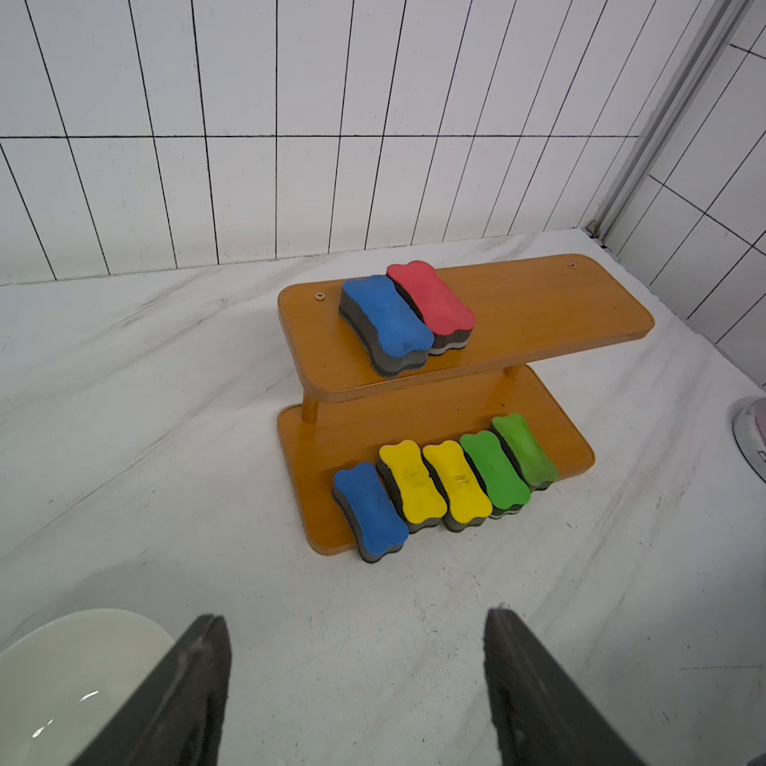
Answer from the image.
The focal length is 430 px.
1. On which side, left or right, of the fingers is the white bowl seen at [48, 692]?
Left.
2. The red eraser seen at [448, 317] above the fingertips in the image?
Yes.
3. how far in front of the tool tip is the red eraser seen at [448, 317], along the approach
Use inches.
Roughly 8.1 in.
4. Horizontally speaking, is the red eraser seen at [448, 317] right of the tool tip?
Yes.
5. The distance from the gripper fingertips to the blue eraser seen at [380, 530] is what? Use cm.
Roughly 23.3 cm.
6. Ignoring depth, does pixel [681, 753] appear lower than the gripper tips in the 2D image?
Yes.
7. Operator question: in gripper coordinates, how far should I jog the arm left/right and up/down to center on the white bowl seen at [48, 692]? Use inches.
6.7 in left and 6.8 in down.
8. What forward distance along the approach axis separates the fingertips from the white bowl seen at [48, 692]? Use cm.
Roughly 8.4 cm.
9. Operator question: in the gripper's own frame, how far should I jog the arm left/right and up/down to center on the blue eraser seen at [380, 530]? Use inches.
1.1 in right and 5.8 in down.
